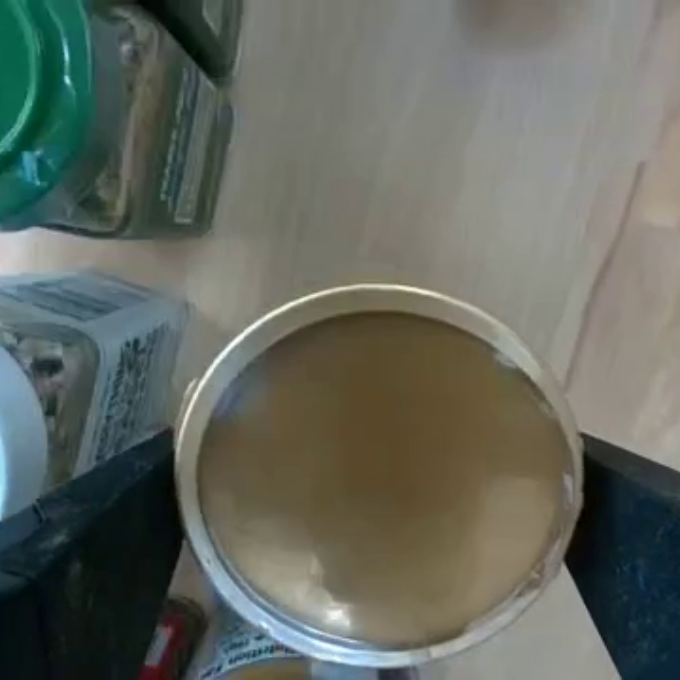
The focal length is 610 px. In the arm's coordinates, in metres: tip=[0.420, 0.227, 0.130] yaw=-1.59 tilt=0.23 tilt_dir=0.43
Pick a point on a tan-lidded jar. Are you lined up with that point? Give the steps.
Tan-lidded jar: at (382, 442)
Where the gripper would land: (364, 451)
Error right in the picture: about 0.003 m
Error up in the picture: about 0.008 m
Picture right, in the arm's axes = (cos(yaw), sin(yaw)) = (cos(-1.59), sin(-1.59)) = (-0.019, -1.000)
Picture up, in the arm's axes = (-sin(yaw), cos(yaw)) = (1.000, -0.019)
Move = error right * picture right + error up * picture up = 0.003 * (-0.019, -1.000) + 0.008 * (1.000, -0.019) = (0.008, -0.003) m
Goal = tip + move = (0.420, 0.227) + (0.008, -0.003) = (0.428, 0.224) m
Length of the move = sqrt(0.008^2 + (-0.003)^2) = 0.009 m
Lined up (within 0.02 m)? 0.009 < 0.02, so yes
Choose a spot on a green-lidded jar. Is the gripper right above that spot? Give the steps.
Green-lidded jar: at (16, 114)
Where the gripper would land: (364, 451)
Error right in the picture: about -0.047 m
Error up in the picture: about 0.053 m
Picture right, in the arm's axes = (cos(yaw), sin(yaw)) = (cos(-1.59), sin(-1.59)) = (-0.019, -1.000)
Picture up, in the arm's axes = (-sin(yaw), cos(yaw)) = (1.000, -0.019)
Move = error right * picture right + error up * picture up = -0.047 * (-0.019, -1.000) + 0.053 * (1.000, -0.019) = (0.054, 0.046) m
Goal = tip + move = (0.420, 0.227) + (0.054, 0.046) = (0.474, 0.273) m
Length of the move = sqrt(0.054^2 + 0.046^2) = 0.071 m
Lined up (within 0.02 m)? 0.071 >= 0.02, so no
